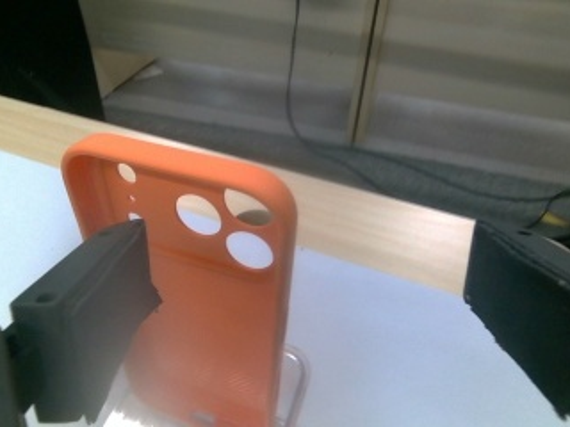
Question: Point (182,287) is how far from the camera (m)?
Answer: It's about 0.146 metres away.

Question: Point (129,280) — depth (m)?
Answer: The camera is 0.083 metres from point (129,280).

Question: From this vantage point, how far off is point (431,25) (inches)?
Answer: The depth is 45.7 inches.

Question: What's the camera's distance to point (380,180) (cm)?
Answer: It's roughly 147.5 centimetres from the lens.

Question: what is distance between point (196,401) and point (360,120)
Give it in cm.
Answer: I'd say 138.8 centimetres.

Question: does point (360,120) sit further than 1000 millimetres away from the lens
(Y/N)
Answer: Y

